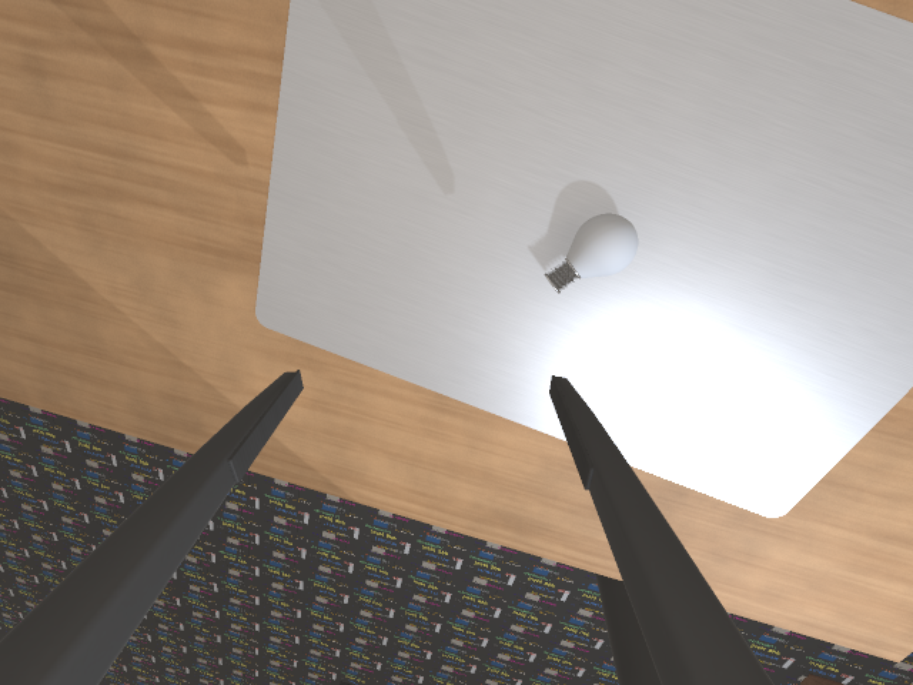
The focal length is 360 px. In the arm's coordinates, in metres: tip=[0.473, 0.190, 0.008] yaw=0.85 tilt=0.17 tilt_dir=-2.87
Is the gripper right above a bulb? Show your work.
Bulb: pixel (597, 250)
Spot straight below the gripper: (462, 307)
Offset right in the image ≈ 0.058 m
Offset up in the image ≈ 0.035 m
Image right, in the arm's axes = (cos(yaw), sin(yaw)) = (cos(0.85), sin(0.85)) = (0.660, 0.751)
Image up, in the arm's axes = (-sin(yaw), cos(yaw)) = (-0.751, 0.660)
Move = offset right × image right + offset up × image up = 0.058 × (0.660, 0.751) + 0.035 × (-0.751, 0.660) = (0.012, 0.067) m
Target = tip + move = (0.473, 0.190) + (0.012, 0.067) = (0.485, 0.257) m
Distance to move = √(0.012² + 0.067²) = 0.068 m
Lined up (within 0.02 m)? 0.068 ≥ 0.02, so no
